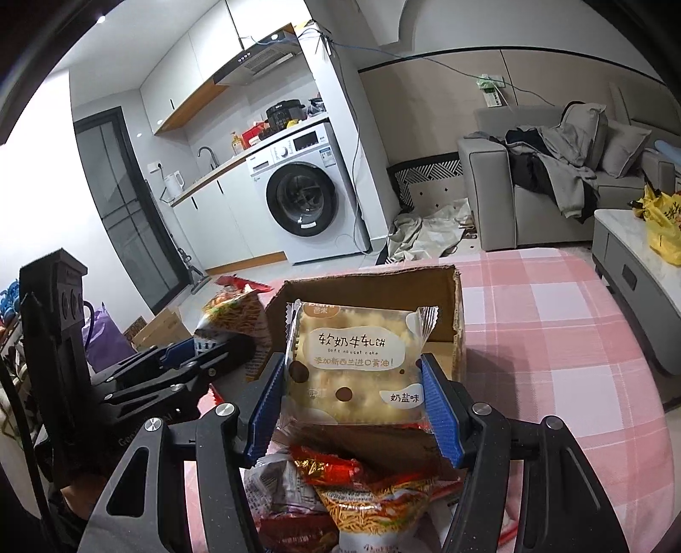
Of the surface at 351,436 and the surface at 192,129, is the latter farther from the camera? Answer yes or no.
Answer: yes
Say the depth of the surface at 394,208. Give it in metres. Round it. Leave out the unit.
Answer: 2.3
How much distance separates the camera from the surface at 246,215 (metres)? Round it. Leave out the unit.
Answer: 2.4
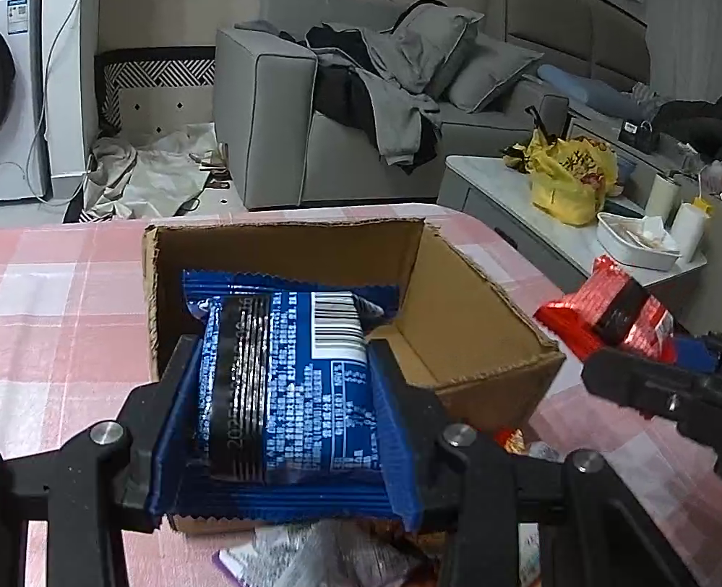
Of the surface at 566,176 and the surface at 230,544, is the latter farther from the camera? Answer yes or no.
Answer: no
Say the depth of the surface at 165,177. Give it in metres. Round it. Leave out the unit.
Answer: 1.8
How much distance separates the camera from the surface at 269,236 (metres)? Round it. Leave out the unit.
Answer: 0.4
